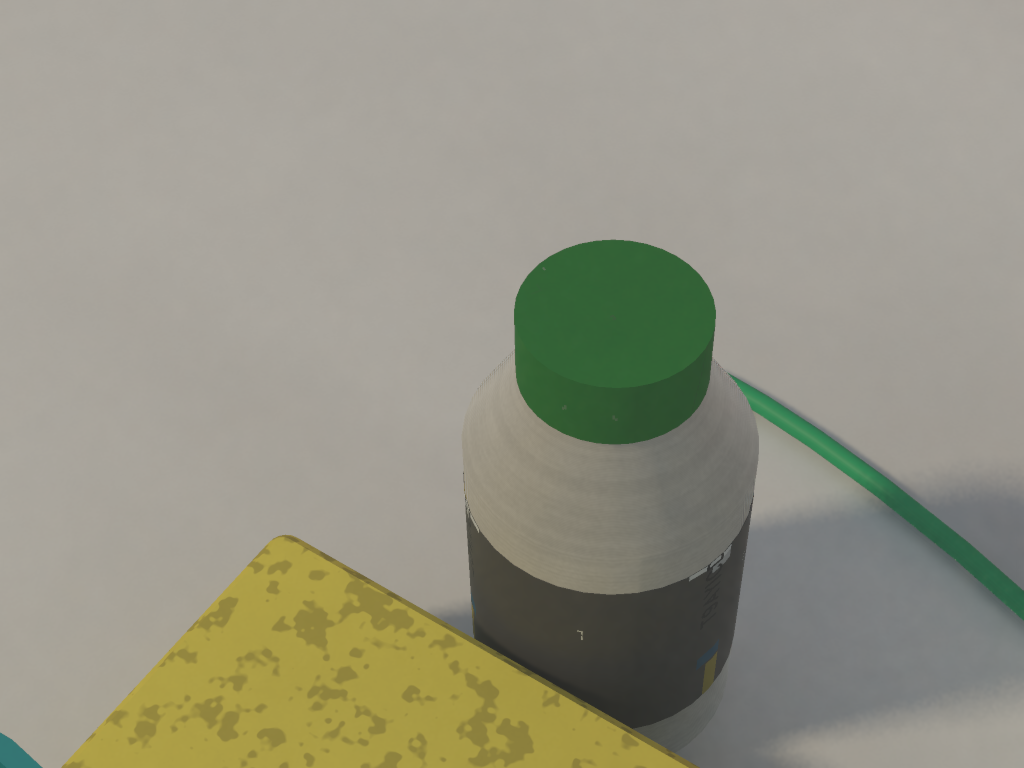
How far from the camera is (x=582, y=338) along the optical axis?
26.1 cm

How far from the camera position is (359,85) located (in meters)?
0.448

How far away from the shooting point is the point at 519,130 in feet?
1.430

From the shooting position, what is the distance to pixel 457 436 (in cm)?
37.4

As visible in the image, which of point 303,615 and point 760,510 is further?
point 760,510

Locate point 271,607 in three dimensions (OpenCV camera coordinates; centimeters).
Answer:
(-4.1, 3.8, 30.4)

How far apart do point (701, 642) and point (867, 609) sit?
5.8 cm

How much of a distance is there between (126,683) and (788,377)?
15.2cm

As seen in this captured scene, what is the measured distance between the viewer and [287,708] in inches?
11.46

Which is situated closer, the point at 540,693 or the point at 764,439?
the point at 540,693

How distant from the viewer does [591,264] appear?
27.1cm

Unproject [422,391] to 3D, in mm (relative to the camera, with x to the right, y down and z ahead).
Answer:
(-19, 2, 382)

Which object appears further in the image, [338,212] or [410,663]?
[338,212]

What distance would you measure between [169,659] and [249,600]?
1.7 centimetres

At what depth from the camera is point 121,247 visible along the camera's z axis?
1.352 ft

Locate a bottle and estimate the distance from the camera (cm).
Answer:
(612, 489), 26.8 cm

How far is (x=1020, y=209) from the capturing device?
1.362 ft

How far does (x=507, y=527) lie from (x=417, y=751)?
0.133 feet
